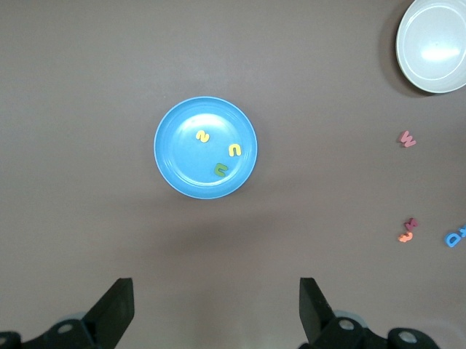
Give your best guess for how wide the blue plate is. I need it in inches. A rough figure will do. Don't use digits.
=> eight inches
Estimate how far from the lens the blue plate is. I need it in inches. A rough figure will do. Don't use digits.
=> twenty-two inches
